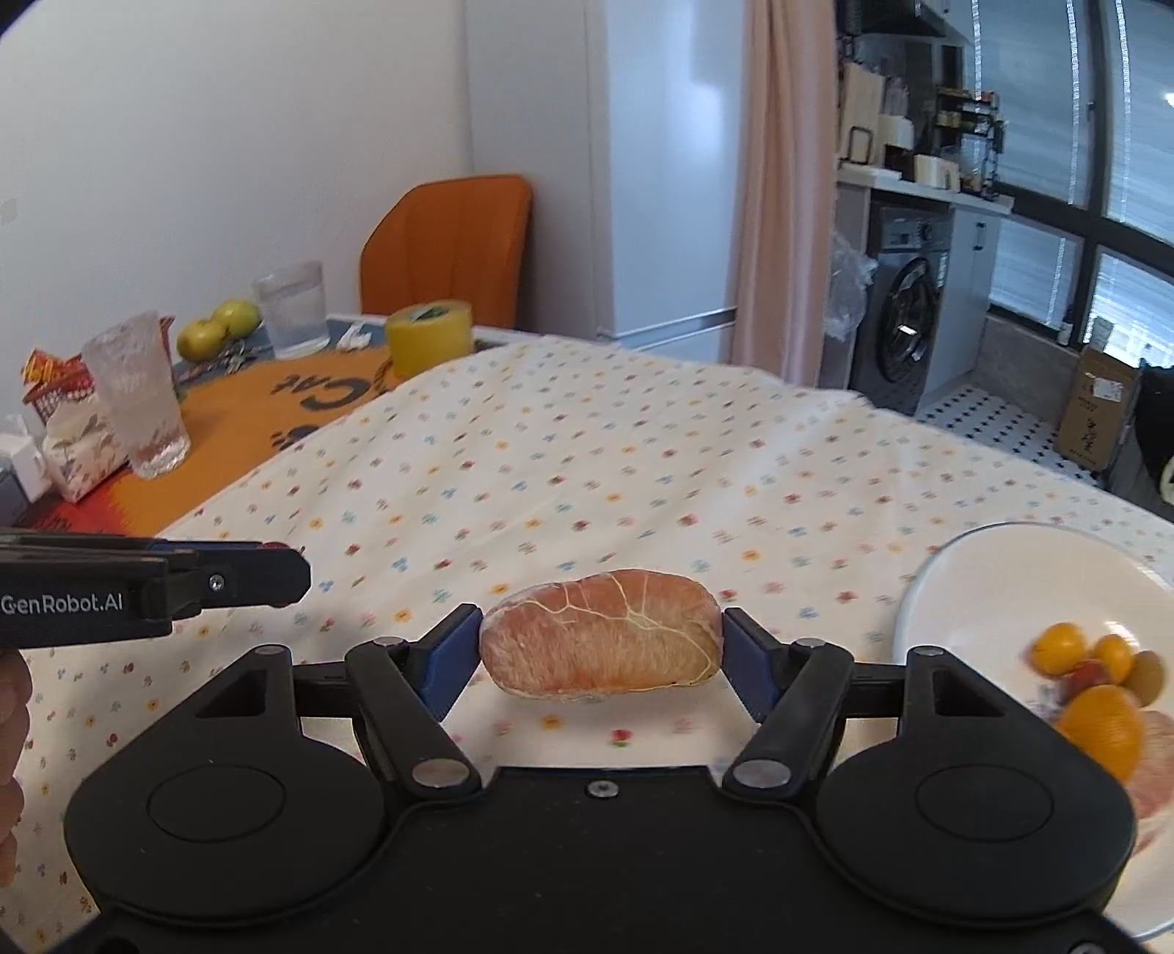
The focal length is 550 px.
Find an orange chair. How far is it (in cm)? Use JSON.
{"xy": [456, 243], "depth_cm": 102.3}
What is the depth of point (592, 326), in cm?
97.7
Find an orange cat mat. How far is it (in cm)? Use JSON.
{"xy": [309, 397], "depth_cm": 44.9}
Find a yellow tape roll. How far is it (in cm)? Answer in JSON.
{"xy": [430, 338], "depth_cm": 45.0}
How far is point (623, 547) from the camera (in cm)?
26.6
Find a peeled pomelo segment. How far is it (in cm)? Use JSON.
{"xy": [599, 635], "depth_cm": 13.1}
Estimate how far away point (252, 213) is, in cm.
89.3
